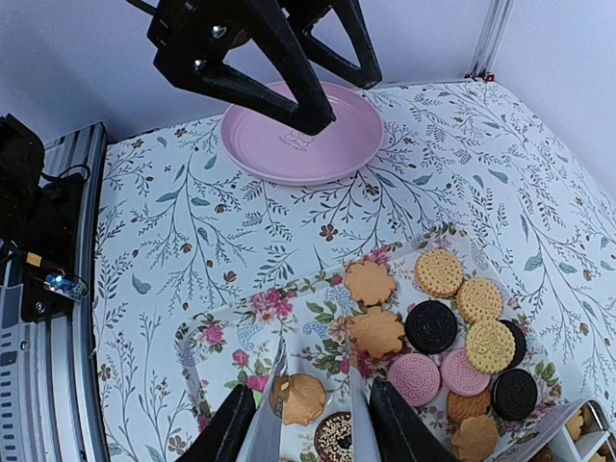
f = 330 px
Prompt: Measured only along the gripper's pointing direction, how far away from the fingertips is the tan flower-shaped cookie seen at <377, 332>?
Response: around 5.0 in

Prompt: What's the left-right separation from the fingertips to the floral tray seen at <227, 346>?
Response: 2.7 in left

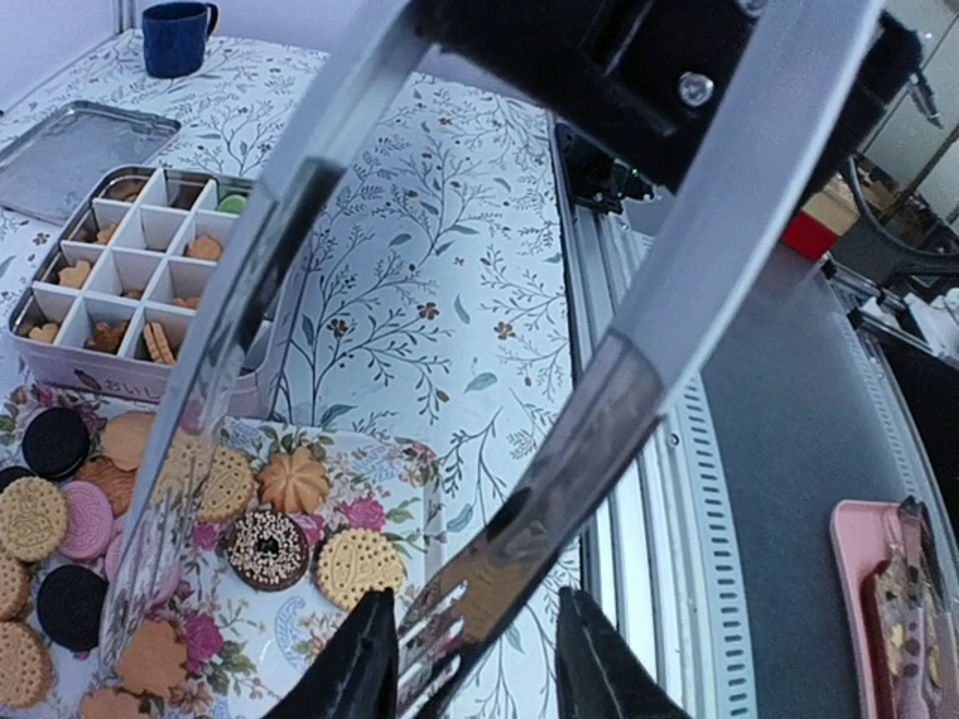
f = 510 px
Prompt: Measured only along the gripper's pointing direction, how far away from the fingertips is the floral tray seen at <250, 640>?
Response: around 2.9 in

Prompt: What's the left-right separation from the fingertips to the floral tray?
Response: 4.6 in left

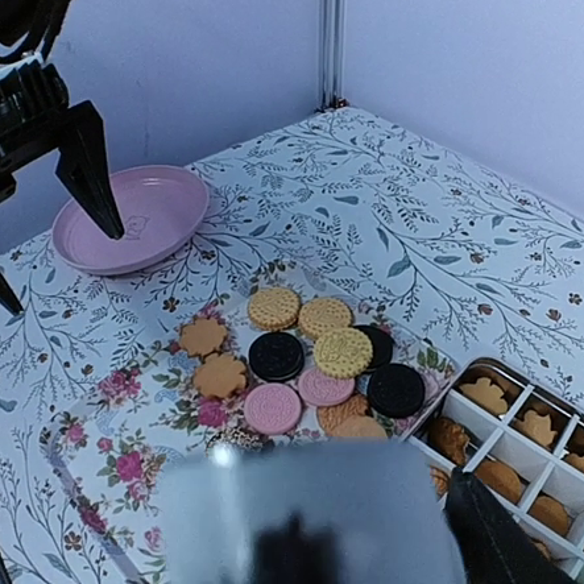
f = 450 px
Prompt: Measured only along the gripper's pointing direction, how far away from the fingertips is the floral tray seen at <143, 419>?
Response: around 6.8 in

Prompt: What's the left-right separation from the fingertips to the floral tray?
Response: 6.8 in left

